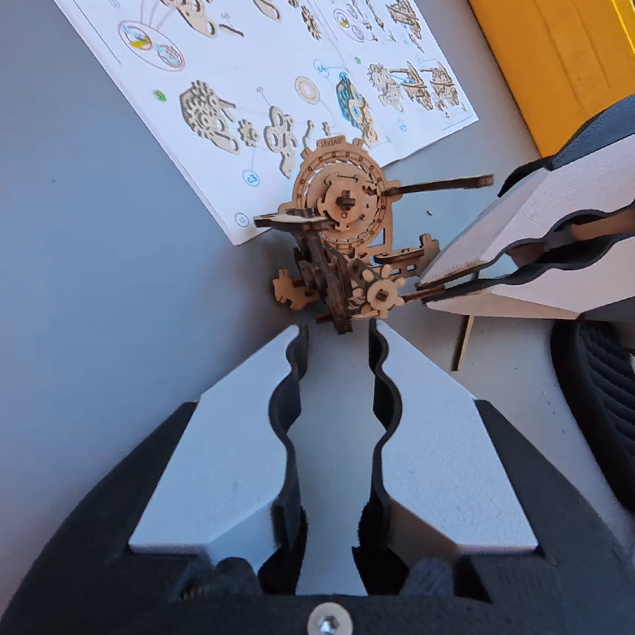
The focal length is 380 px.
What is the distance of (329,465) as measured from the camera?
0.511ft

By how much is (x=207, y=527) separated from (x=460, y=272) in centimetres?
12.7

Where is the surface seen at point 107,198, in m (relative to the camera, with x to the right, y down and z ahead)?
(-0.072, -0.040, 0.145)

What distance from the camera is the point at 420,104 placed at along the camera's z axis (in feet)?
0.997

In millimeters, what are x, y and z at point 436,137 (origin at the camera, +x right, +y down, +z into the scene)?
(92, -133, 303)

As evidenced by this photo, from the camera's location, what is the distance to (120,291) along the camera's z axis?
0.136 meters

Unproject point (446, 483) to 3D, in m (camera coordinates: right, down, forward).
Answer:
(0.025, 0.032, 0.069)

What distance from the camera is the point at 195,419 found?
0.089 metres

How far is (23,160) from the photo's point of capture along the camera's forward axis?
5.27 inches

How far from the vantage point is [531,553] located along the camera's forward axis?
56 millimetres

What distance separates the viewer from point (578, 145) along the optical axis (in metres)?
0.150

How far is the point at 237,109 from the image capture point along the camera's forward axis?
19.3cm

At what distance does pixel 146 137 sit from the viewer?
0.162 m
